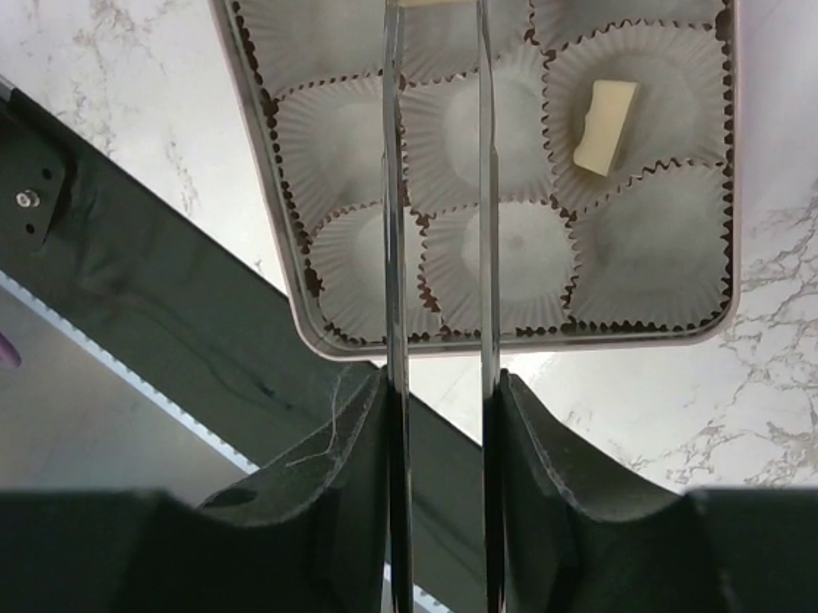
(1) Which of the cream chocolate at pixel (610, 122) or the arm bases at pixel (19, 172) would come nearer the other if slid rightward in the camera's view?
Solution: the arm bases
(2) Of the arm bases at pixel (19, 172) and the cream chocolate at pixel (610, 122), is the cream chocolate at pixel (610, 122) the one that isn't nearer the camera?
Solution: no
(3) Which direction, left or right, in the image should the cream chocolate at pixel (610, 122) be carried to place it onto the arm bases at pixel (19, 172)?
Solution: left
